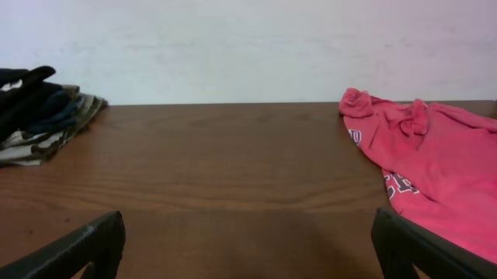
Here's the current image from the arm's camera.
The horizontal offset in the image from the tool tip to the red garment at (x=429, y=142) is 29.9 cm right.
Along the gripper's pointing direction, the red garment at (x=429, y=142) lies ahead of the fingertips by 30.2 cm.
